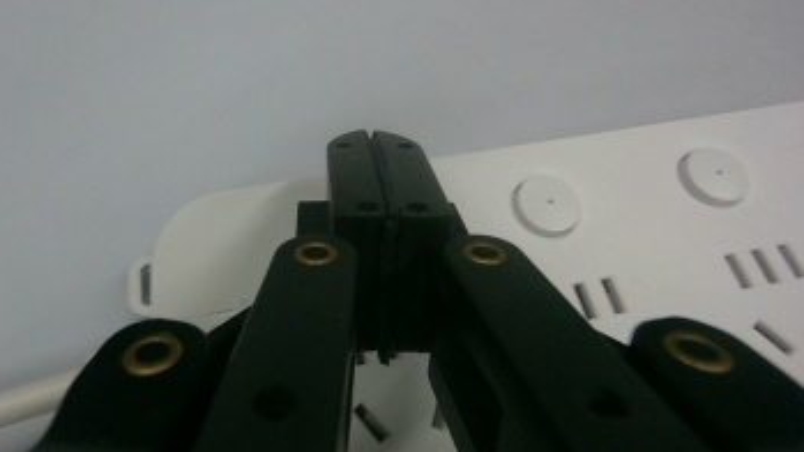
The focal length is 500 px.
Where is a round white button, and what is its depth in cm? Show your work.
Location: (547, 197)
Endpoints: (514, 206), (579, 206)
Size in pixels = 579 - 514 = 65 px
Real size: about 1.5 cm
Distance from the camera = focal length * real size / size in pixels = 500 * 1.5 / 65 = 11.5 cm
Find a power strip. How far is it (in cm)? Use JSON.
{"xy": [662, 217], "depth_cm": 11.6}
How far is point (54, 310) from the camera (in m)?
0.135
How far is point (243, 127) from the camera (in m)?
0.162
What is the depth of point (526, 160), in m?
0.123
